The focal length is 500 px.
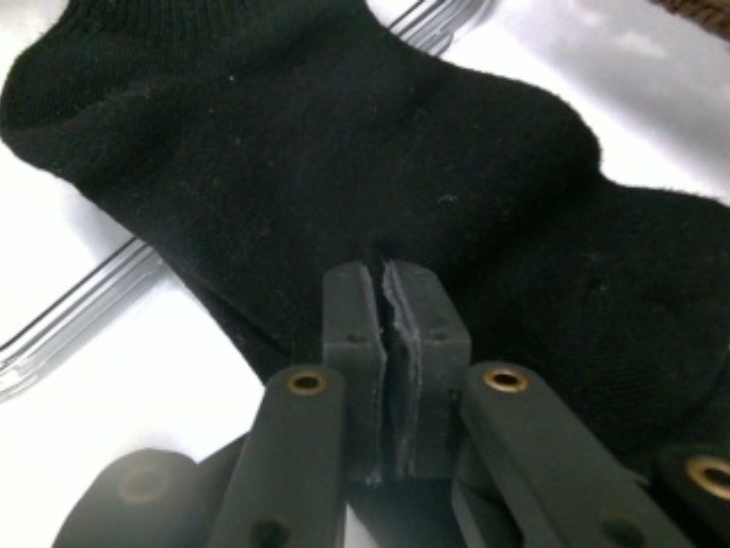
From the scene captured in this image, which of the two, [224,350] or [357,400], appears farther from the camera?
[224,350]

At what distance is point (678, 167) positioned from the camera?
120mm

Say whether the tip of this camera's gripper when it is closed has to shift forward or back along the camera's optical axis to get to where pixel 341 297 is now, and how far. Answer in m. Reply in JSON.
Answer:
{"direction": "back", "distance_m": 0.029}

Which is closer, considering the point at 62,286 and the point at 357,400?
the point at 357,400

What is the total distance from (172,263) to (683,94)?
12.9cm

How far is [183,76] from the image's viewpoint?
0.426 feet

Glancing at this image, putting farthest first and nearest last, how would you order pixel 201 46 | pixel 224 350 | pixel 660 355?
pixel 201 46 > pixel 224 350 > pixel 660 355

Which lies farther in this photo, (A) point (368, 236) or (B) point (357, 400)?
(A) point (368, 236)

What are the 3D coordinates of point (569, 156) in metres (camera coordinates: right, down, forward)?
(0.042, -0.024, 0.105)

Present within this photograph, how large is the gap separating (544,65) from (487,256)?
0.07 metres

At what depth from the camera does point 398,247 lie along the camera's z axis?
0.330 ft

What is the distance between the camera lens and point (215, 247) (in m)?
0.10

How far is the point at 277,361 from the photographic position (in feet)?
0.32

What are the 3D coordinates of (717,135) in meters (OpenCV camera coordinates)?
(0.083, -0.033, 0.122)

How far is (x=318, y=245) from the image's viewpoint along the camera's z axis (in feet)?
0.34

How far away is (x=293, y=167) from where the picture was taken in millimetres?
113

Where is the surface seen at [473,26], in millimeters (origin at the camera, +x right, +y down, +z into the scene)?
(30, -69, 139)

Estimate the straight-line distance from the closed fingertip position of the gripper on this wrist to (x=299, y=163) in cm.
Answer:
3.6

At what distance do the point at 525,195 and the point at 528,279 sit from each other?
0.68 inches

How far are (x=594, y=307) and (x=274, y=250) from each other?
0.209 ft

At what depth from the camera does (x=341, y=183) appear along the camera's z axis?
0.361 ft

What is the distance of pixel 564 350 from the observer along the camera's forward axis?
0.09 meters

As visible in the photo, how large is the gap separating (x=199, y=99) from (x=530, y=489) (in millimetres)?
117

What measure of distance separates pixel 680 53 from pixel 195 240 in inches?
5.06

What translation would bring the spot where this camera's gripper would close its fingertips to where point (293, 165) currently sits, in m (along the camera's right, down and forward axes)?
(-0.018, -0.031, 0.001)

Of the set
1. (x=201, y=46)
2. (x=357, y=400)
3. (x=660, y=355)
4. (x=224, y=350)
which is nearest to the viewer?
(x=357, y=400)

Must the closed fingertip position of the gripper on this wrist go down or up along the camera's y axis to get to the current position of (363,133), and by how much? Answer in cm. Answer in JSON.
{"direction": "up", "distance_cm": 3.9}
